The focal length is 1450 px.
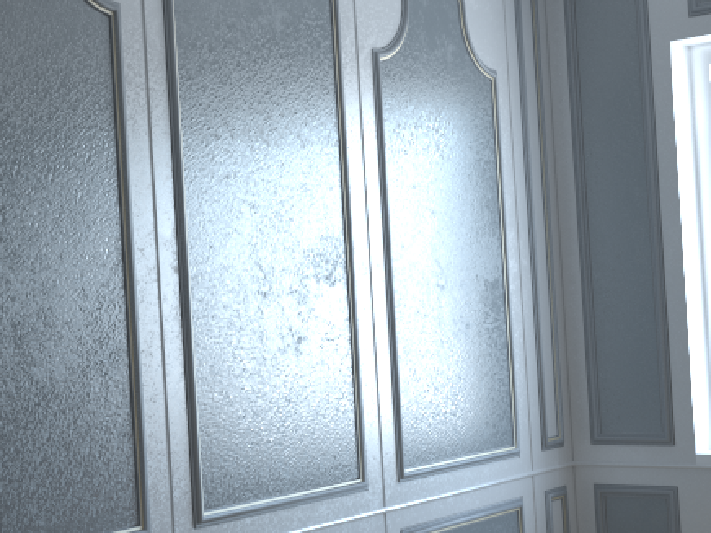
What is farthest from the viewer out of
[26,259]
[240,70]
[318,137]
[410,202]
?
[410,202]

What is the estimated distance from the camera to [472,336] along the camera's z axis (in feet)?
17.3

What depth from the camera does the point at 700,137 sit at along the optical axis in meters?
5.72

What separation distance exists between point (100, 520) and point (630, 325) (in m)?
2.68

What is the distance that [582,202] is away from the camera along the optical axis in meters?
5.80

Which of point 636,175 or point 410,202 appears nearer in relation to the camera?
point 410,202

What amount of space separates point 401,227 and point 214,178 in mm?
977

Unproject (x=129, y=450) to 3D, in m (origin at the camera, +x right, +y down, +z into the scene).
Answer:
(-0.60, 0.49, 3.78)

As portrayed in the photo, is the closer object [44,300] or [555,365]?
[44,300]

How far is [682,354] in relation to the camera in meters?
5.59

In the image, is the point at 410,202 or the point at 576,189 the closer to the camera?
the point at 410,202

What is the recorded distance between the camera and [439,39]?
5.22 m

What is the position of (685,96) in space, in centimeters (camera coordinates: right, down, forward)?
(124, -64, 570)

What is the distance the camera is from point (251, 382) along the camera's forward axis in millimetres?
4226

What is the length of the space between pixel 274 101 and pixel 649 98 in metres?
1.84

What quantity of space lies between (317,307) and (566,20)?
77.2 inches

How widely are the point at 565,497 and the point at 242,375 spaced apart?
2020 millimetres

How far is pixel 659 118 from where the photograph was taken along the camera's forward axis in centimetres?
563

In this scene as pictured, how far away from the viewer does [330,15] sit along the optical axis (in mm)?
4677

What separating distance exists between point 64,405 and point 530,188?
259 cm

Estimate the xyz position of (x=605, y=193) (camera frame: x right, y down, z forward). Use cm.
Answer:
(96, -28, 576)

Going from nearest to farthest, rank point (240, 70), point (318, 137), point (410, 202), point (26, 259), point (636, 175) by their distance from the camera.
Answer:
point (26, 259), point (240, 70), point (318, 137), point (410, 202), point (636, 175)

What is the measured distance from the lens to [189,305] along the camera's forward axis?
13.1ft
